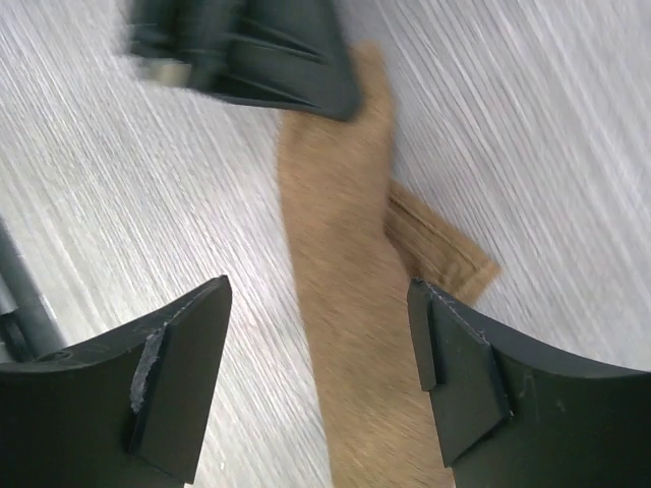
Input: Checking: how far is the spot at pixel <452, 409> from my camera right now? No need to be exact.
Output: Roughly 11 cm from the viewpoint.
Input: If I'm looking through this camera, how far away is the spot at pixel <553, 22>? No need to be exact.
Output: Around 20 cm.
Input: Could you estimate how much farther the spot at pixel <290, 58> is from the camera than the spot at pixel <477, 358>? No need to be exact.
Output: The spot at pixel <290, 58> sits 7 cm further back.
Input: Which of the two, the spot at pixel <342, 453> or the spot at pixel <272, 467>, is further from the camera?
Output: The spot at pixel <272, 467> is deeper.
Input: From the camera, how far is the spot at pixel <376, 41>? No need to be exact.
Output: Roughly 21 cm.
